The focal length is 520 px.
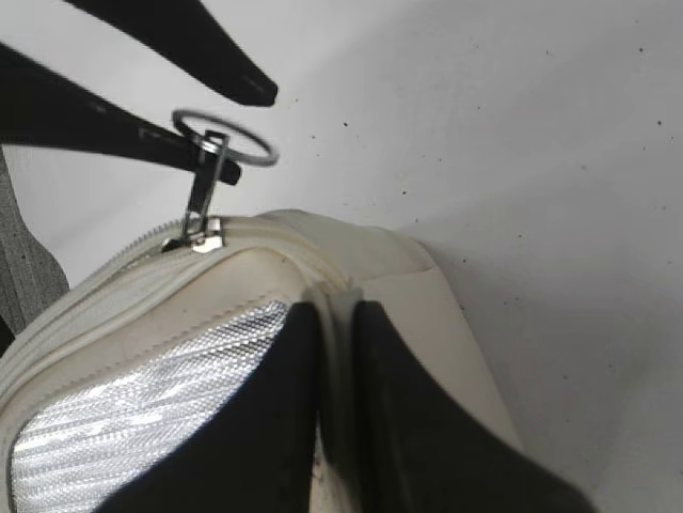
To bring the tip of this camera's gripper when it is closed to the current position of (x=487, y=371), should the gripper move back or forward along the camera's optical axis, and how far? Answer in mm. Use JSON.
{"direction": "forward", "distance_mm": 83}

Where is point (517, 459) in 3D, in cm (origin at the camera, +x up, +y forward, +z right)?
(-2.7, 6.5, 2.1)

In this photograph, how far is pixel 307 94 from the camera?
24.2 centimetres

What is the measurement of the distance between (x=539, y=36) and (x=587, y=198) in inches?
2.51

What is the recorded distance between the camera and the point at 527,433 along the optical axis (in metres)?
0.199

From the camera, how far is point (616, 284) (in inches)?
7.36

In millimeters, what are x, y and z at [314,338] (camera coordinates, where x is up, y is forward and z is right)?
(-19, 100, -6)

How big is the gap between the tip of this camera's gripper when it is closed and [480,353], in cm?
10.3

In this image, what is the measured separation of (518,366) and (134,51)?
0.252 meters

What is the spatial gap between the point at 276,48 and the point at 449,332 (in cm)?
15.4

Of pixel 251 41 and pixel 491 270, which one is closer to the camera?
pixel 491 270

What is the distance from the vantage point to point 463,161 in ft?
0.692

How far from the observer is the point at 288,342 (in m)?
0.098

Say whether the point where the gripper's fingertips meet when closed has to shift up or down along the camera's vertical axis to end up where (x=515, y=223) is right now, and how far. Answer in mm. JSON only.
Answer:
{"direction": "up", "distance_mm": 31}

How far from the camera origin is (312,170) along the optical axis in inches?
9.47

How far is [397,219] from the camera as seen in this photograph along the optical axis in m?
0.222

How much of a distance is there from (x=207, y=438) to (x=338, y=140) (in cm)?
18.0

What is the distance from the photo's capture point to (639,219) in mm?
184

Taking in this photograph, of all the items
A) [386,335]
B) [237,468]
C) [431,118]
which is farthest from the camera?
[431,118]

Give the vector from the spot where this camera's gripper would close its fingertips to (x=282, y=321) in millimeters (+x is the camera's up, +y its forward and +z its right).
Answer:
(5, 7, -14)

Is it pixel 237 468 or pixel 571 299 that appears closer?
pixel 237 468

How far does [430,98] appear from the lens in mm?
217

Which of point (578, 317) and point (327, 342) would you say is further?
point (578, 317)

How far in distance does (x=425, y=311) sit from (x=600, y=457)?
8.1 cm

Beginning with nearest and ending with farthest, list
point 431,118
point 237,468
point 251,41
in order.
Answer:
1. point 237,468
2. point 431,118
3. point 251,41

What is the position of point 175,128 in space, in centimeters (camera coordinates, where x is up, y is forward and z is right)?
(5.7, 27.6, -8.8)

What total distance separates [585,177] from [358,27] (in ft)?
0.379
